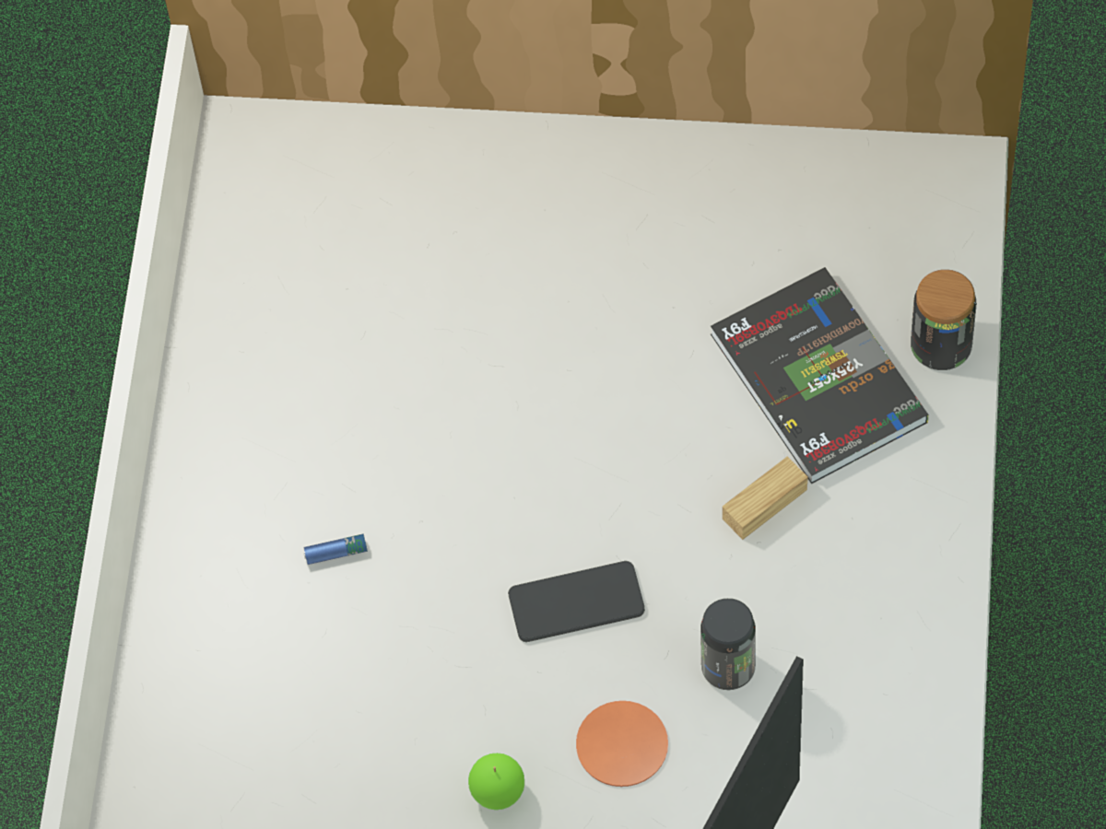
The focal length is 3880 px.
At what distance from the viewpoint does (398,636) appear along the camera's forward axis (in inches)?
170.40

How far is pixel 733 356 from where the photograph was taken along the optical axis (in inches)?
175.41

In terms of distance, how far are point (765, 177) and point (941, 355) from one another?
0.335m

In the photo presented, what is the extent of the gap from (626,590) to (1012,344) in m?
1.290

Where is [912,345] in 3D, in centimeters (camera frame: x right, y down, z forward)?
(41.3, -7.9, 445.2)

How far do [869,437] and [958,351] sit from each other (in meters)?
0.144

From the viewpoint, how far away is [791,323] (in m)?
4.473

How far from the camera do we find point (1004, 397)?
5.415 meters

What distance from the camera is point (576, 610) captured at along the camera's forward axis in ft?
14.190

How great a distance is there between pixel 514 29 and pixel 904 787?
993 mm

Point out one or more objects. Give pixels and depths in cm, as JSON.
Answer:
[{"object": "coaster", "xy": [621, 743], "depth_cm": 425.1}, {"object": "jar", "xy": [728, 644], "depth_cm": 417.3}]

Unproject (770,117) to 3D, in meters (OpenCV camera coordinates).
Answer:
(0.259, -0.354, 4.612)

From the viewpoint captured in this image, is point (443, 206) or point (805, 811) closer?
point (805, 811)

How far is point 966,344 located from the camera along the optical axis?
4.421m

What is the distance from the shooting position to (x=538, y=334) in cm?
450.4

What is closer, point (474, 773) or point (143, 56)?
point (474, 773)

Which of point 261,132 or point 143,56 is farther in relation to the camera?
point 143,56

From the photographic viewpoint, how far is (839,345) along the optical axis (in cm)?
445.6
